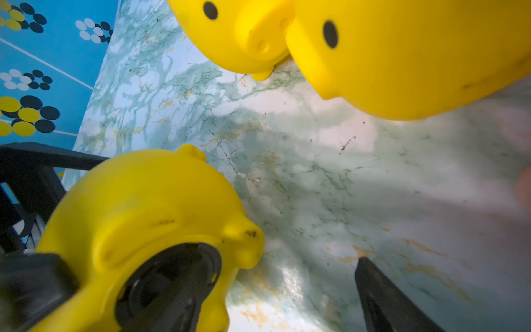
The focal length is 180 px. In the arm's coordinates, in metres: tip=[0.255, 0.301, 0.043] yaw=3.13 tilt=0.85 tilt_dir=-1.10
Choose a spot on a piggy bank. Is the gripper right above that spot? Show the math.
Piggy bank: pixel (236, 30)
Spot straight below the gripper: (300, 256)
Gap right in the image ~ -0.010 m
Gap up in the image ~ 0.117 m
Image right, in the arm's axes = (cos(yaw), sin(yaw)) = (cos(3.13), sin(3.13)) = (-1.000, 0.012)
Image up, in the arm's axes = (-sin(yaw), cos(yaw)) = (-0.012, -1.000)
Move = gap right * image right + gap up * image up = -0.010 * (-1.000, 0.012) + 0.117 * (-0.012, -1.000) = (0.009, -0.117) m
Target = tip + move = (0.255, 0.301) + (0.009, -0.117) = (0.264, 0.184) m
Length of the move = sqrt(0.009**2 + (-0.117)**2) = 0.117 m
Lined up (within 0.02 m)? 0.117 >= 0.02, so no
